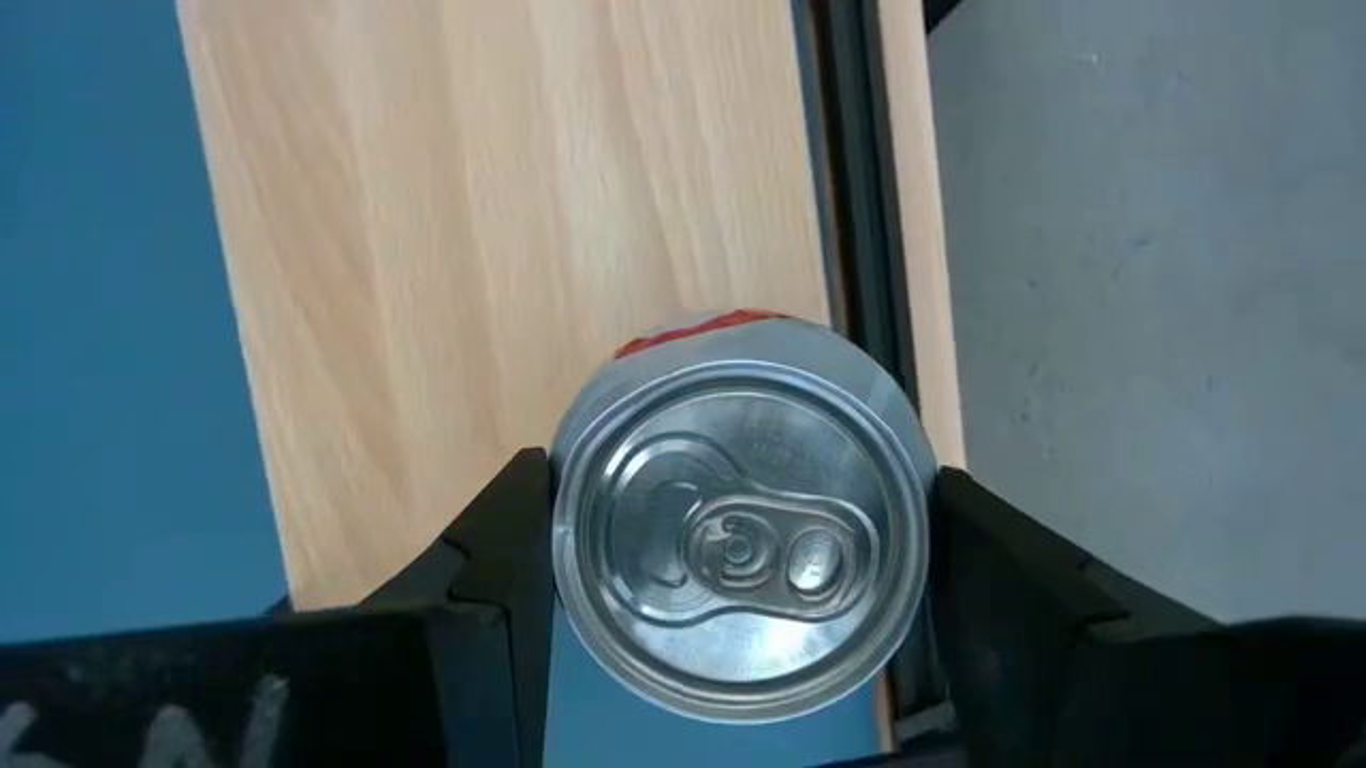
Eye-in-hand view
how wide is the can, more than 3 cm?

yes

